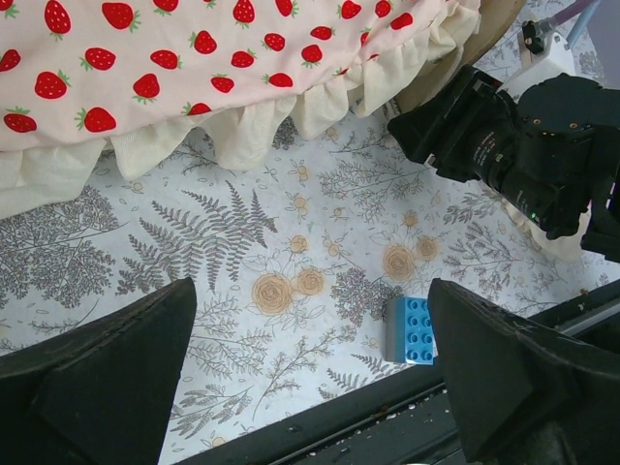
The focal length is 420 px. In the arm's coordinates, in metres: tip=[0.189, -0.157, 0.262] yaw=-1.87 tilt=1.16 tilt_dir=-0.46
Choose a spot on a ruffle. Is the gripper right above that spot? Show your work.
Ruffle: at (24, 179)
Going straight down, the gripper lands at: (218, 323)
Gap right in the picture ~ -0.144 m
Gap up in the picture ~ 0.086 m
Picture right, in the arm's axes = (cos(yaw), sin(yaw)) = (cos(-1.87), sin(-1.87)) = (-0.295, -0.956)
Picture up, in the arm's axes = (-sin(yaw), cos(yaw)) = (0.956, -0.295)
Move = gap right * picture right + gap up * picture up = -0.144 * (-0.295, -0.956) + 0.086 * (0.956, -0.295) = (0.125, 0.112) m
Target = tip + move = (0.189, -0.157) + (0.125, 0.112) = (0.314, -0.045) m
Length of the move = sqrt(0.125**2 + 0.112**2) = 0.168 m
Lined up (within 0.02 m)? 0.168 >= 0.02, so no
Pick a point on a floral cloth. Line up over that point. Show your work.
Floral cloth: at (360, 225)
Going straight down, the gripper lands at: (218, 323)
Gap right in the picture ~ 0.145 m
Gap up in the picture ~ 0.107 m
Picture right, in the arm's axes = (cos(yaw), sin(yaw)) = (cos(-1.87), sin(-1.87)) = (-0.295, -0.956)
Picture up, in the arm's axes = (-sin(yaw), cos(yaw)) = (0.956, -0.295)
Move = gap right * picture right + gap up * picture up = 0.145 * (-0.295, -0.956) + 0.107 * (0.956, -0.295) = (0.060, -0.170) m
Target = tip + move = (0.189, -0.157) + (0.060, -0.170) = (0.249, -0.327) m
Length of the move = sqrt(0.060**2 + (-0.170)**2) = 0.180 m
Already lined up (within 0.02 m)? 0.180 >= 0.02, so no
